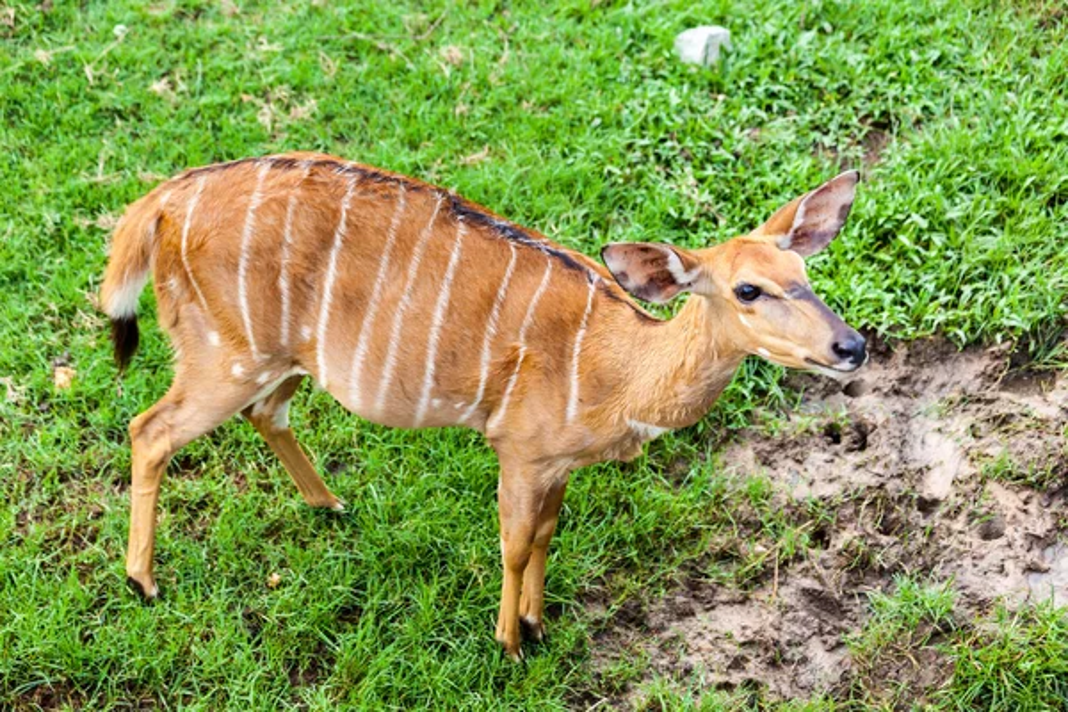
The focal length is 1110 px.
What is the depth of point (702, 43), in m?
4.609
